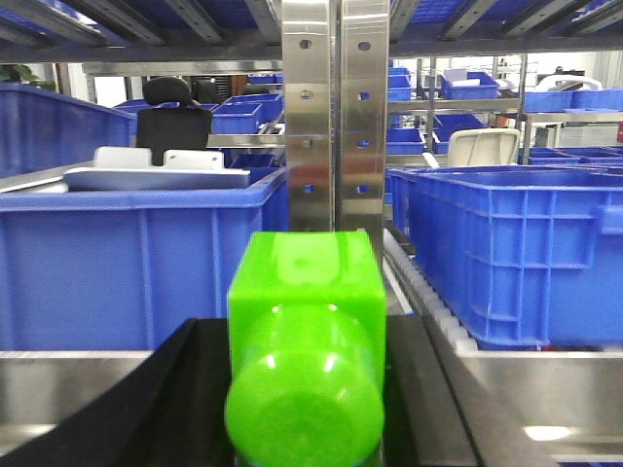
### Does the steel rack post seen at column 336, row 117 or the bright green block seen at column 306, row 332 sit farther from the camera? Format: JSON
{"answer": "steel rack post"}

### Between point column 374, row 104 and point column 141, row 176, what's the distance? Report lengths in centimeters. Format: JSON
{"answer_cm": 23.9}

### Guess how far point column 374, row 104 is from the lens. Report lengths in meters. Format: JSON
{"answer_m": 0.493}

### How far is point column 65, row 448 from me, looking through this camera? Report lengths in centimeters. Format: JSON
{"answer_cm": 6.7}

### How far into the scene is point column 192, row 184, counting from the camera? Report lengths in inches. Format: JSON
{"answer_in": 17.5}

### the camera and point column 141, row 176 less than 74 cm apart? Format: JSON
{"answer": true}

